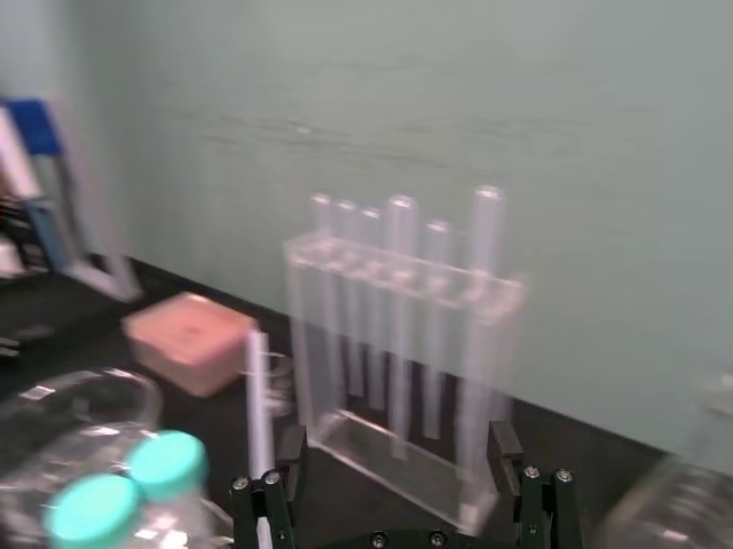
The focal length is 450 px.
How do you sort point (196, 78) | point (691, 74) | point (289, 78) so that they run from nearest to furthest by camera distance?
point (691, 74) < point (289, 78) < point (196, 78)

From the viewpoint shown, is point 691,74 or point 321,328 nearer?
point 321,328

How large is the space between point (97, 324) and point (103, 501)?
0.445 metres

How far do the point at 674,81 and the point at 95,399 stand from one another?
0.620 meters

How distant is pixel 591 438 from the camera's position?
1.284 ft

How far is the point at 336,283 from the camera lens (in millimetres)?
336

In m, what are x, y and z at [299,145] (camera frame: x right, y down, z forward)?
(-0.130, -0.248, 0.821)

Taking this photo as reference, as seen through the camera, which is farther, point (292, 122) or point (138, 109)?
point (138, 109)

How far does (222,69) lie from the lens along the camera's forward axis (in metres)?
0.857

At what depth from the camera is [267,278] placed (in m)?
1.022

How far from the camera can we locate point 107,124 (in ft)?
3.813

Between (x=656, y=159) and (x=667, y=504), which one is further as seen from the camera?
(x=656, y=159)

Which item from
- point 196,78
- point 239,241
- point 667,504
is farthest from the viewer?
point 239,241

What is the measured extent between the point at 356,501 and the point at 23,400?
0.766 feet

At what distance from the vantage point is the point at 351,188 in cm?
79.0

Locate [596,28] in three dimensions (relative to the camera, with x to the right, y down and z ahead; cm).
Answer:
(25.6, -28.9, 50.8)

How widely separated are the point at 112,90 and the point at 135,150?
0.145 metres

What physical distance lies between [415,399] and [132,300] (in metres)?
0.440

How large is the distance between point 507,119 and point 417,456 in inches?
17.78

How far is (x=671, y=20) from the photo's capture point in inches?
18.42

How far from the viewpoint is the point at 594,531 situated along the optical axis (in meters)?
0.315

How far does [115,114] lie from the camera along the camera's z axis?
112.5 cm

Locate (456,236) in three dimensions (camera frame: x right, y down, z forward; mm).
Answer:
(134, -72, 709)
